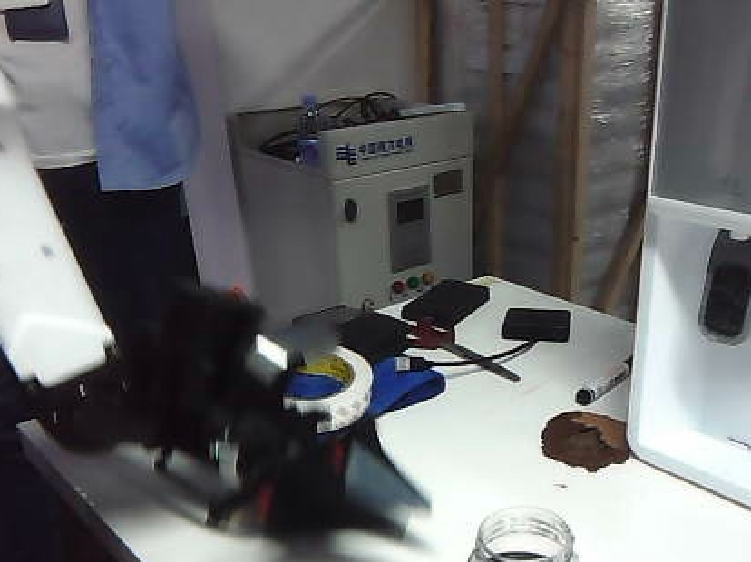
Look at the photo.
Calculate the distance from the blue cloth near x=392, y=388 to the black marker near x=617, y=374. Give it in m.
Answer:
0.227 m
